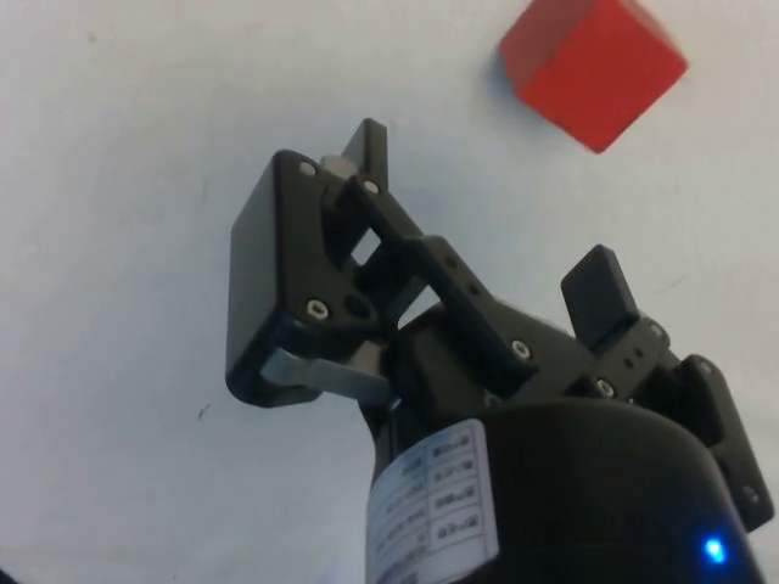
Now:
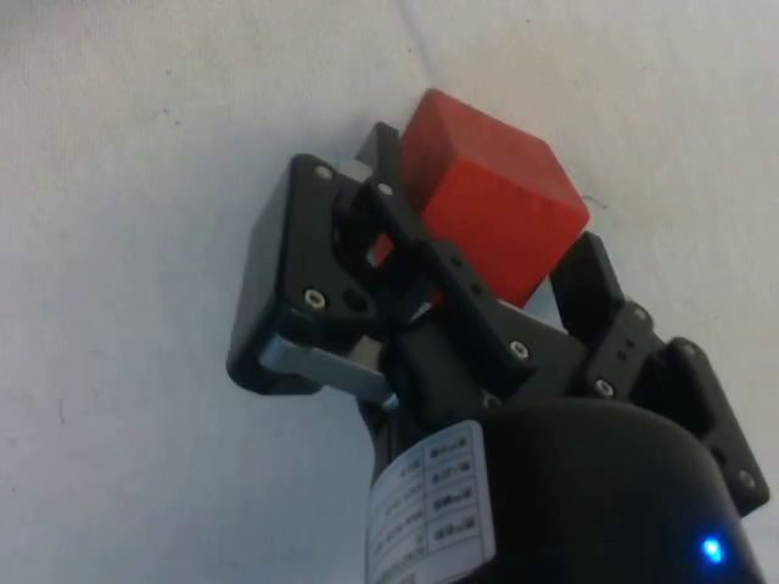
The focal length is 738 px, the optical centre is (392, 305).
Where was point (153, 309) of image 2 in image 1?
[307, 105]
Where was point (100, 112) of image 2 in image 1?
out of view
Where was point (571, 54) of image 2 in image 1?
out of view
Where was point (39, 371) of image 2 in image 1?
[201, 144]
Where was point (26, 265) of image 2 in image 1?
[220, 44]
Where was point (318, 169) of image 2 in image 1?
moved
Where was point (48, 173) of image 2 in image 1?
out of view
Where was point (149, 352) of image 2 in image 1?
[292, 144]
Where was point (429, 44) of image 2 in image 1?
out of view
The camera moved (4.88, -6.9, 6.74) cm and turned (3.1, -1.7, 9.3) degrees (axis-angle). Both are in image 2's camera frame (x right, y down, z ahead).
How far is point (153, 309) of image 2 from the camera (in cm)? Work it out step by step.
In image 1: (307, 105)
Lens distortion: small
With the camera's turn undone = (307, 105) rotated by (-3.1, 1.7, -9.3) degrees = (302, 162)
Shift in x = 302 - 153 = 149 px
Pixels from centre = 302 - 392 = -90 px
Depth = (focal length * move right - pixels from centre * move ahead) / shift = (738 * 4.88 - (-90) * 6.74) / 149 = (3601.44 - (-606.6)) / 149 = 4208.04 / 149 = 28.2 cm
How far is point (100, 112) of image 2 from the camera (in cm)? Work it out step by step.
In image 1: out of view, so can't triangulate
Depth: about 23.4 cm
